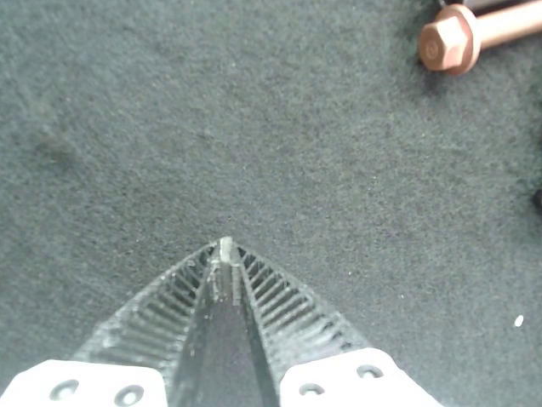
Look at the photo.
Is the spot at pixel column 316, row 316 farther from the camera than the spot at pixel column 92, row 100, or is it the other way around? That would be the spot at pixel column 92, row 100.
How far from the camera would you say the spot at pixel column 271, row 148 is? The camera is 5 inches from the spot at pixel column 271, row 148.
Has the spot at pixel column 491, row 315 got more than 10 inches of space between it and the camera? nope
